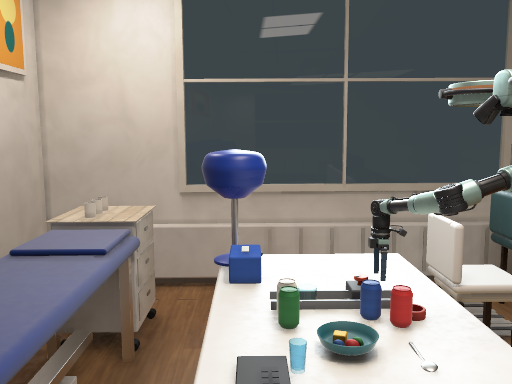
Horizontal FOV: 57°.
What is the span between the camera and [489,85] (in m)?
1.526

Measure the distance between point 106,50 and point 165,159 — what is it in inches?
40.78

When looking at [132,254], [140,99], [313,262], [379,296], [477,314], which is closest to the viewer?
[379,296]

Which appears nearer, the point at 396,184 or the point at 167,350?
the point at 167,350

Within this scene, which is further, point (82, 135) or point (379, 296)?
point (82, 135)

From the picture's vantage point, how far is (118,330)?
2.921m

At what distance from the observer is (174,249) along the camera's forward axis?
409.7cm

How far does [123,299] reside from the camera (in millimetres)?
2741

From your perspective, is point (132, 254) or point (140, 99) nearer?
point (132, 254)

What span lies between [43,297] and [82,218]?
121.8 centimetres

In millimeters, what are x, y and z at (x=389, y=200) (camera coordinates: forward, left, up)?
(1626, -459, -29)

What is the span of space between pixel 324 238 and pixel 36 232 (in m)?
2.444

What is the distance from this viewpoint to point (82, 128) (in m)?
4.075

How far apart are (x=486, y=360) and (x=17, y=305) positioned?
1.512 m

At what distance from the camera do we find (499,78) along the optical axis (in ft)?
4.645

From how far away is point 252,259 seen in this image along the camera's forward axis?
1.868 meters

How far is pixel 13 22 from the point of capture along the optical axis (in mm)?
3530

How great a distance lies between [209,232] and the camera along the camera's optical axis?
4082 mm

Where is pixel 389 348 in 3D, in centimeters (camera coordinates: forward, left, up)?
(131.8, -37.2, -43.6)

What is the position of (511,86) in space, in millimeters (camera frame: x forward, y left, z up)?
(1360, -734, 303)

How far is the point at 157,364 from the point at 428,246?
176.3cm

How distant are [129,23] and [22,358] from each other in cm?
325.3

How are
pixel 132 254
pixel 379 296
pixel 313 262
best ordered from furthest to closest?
pixel 132 254
pixel 313 262
pixel 379 296
